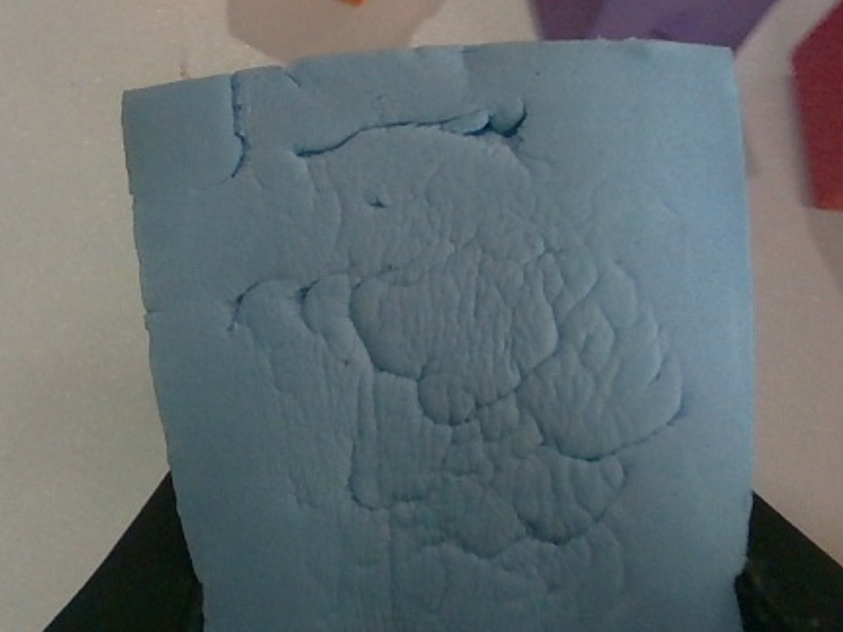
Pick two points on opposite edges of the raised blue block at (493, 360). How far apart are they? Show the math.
Physical span ~ 5.4 cm
Edges: (149, 360), (753, 360)
Apparent span = 753 - 149 = 604 px
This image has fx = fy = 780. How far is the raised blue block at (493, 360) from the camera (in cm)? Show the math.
Distance from the camera = focal length * physical span / apparent span = 780 * 5.4 / 604 = 7.0 cm
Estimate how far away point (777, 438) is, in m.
0.223
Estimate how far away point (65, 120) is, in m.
0.271
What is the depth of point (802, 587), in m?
0.064
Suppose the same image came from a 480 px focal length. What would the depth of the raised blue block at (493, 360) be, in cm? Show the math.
Distance from the camera = focal length * physical span / apparent span = 480 * 5.4 / 604 = 4.3 cm
